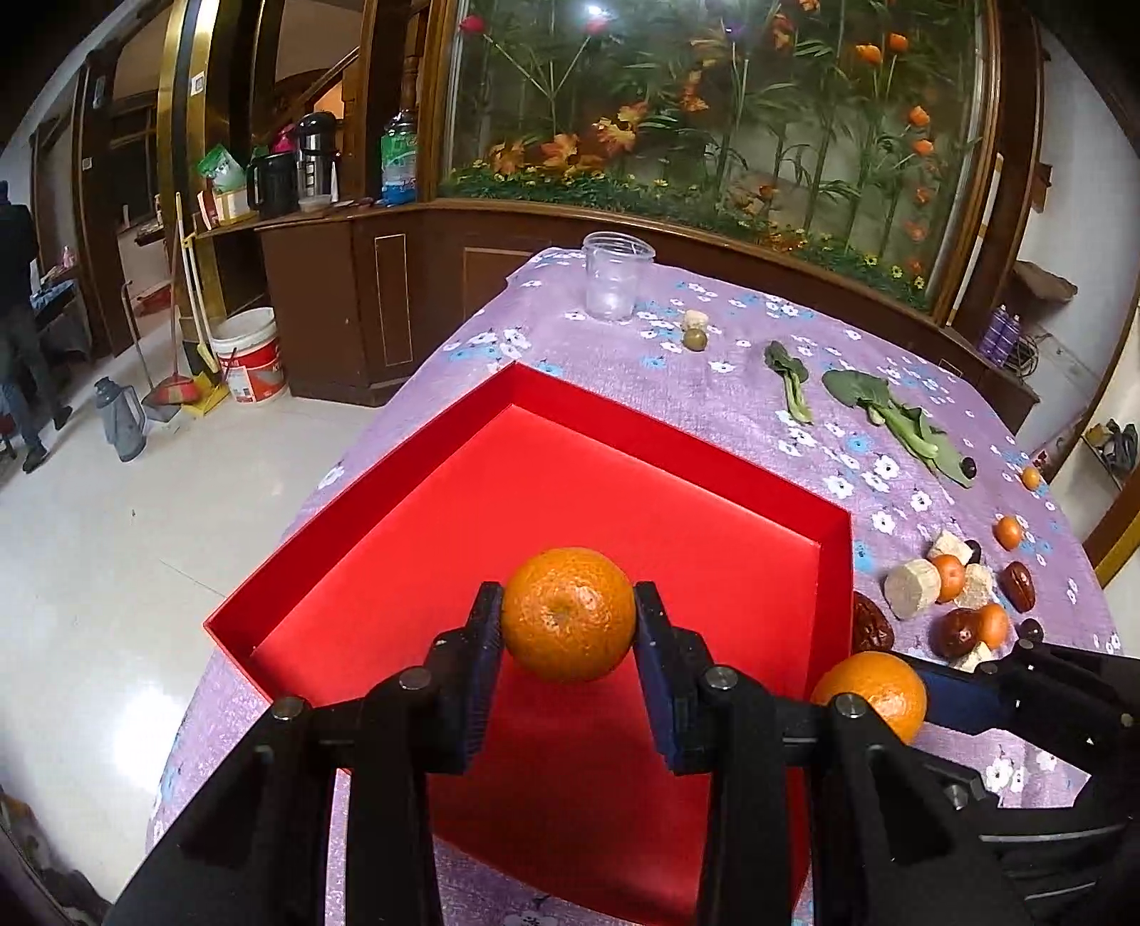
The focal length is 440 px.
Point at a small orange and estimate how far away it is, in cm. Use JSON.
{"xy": [568, 602], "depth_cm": 10.0}
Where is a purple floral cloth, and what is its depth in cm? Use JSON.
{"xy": [722, 393], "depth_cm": 36.8}
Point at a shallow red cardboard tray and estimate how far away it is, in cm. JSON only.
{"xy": [568, 798], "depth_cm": 13.1}
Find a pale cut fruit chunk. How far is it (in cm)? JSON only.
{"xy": [912, 586], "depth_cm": 19.9}
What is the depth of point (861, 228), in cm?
103.3
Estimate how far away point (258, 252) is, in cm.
139.1
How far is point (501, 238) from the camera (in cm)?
119.6
